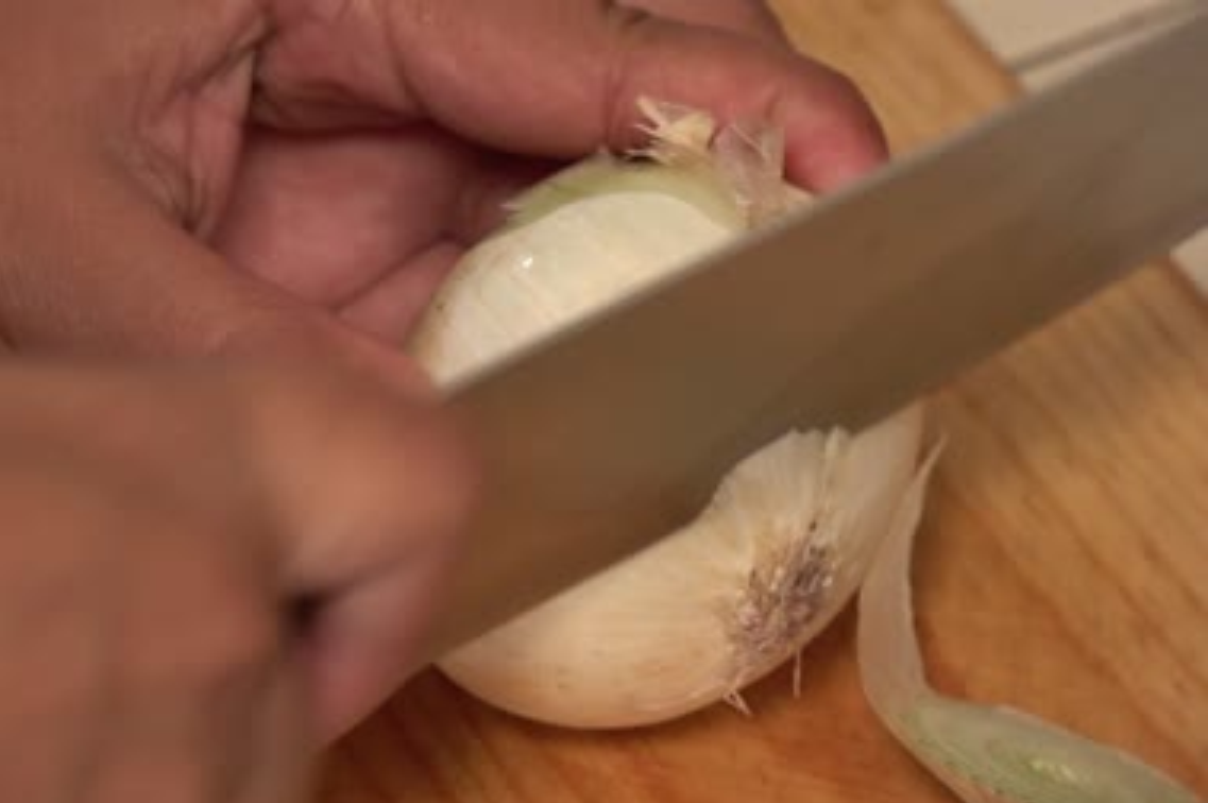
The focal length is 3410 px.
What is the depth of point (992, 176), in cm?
47.0
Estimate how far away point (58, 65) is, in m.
0.500
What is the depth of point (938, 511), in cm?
54.6
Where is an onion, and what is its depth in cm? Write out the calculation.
Location: (750, 517)
Endpoints: (642, 103), (699, 702)
Size in the image = √((699 − 642)² + (702 − 103)²) = 602 px
Real size ≈ 8.5 cm
Distance = focal length × real size / size in the image = 3410 × 8.5 / 602 = 48.1 cm
